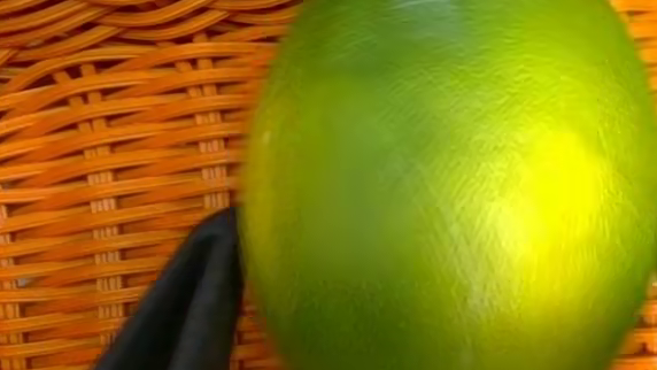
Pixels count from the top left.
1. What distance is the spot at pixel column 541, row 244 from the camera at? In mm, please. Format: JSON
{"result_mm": 100}
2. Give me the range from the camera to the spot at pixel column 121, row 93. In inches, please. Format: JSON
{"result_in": 7.0}
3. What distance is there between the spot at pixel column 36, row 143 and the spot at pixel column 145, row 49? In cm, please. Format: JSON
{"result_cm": 3.3}
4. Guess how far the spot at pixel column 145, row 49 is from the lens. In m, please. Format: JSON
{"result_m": 0.177}
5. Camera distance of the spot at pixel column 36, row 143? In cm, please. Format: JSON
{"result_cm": 17.8}
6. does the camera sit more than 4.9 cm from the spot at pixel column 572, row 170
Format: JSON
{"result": true}
